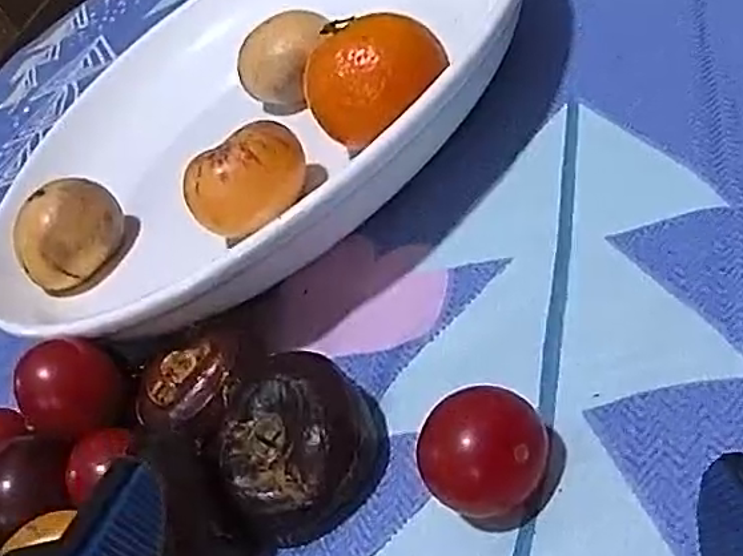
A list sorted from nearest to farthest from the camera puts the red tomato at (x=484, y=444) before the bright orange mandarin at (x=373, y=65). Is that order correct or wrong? correct
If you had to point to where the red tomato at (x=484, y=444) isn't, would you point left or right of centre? left
